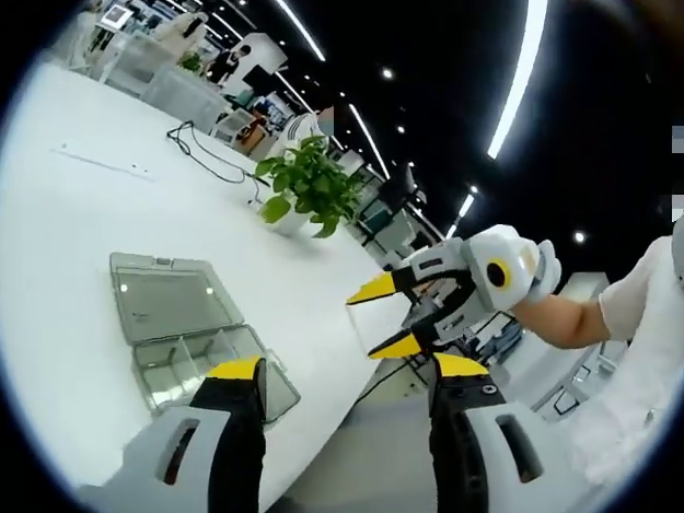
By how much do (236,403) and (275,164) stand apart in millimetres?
655

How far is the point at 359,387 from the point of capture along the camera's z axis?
0.407 metres

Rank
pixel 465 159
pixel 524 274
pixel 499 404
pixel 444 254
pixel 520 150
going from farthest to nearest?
pixel 465 159
pixel 520 150
pixel 444 254
pixel 524 274
pixel 499 404

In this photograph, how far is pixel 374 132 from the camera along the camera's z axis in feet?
16.274

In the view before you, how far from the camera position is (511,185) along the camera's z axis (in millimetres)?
2862

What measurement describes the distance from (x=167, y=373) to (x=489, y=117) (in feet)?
11.822

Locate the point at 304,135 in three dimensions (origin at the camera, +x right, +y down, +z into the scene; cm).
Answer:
(-24.8, -80.2, 135.9)

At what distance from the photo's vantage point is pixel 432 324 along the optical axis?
0.648 feet

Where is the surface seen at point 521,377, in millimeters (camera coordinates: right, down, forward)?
(1730, 1178, 1481)

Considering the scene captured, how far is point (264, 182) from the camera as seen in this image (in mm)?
989

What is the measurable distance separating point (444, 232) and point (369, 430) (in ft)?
20.322

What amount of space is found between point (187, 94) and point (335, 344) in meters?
1.210

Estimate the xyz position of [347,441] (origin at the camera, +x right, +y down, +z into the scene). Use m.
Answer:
(0.007, 0.271, 0.257)

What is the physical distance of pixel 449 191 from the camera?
4.658m

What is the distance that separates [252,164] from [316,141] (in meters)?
0.599

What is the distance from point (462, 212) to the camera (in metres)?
4.745

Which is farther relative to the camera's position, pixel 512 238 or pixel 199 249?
pixel 199 249

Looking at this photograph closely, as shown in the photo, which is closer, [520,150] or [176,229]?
[176,229]

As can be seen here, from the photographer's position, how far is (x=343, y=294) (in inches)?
28.92

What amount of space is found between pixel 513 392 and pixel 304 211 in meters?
2.319

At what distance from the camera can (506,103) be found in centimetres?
136.7

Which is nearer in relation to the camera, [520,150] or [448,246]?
[448,246]

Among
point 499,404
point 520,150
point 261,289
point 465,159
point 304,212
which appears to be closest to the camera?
point 499,404
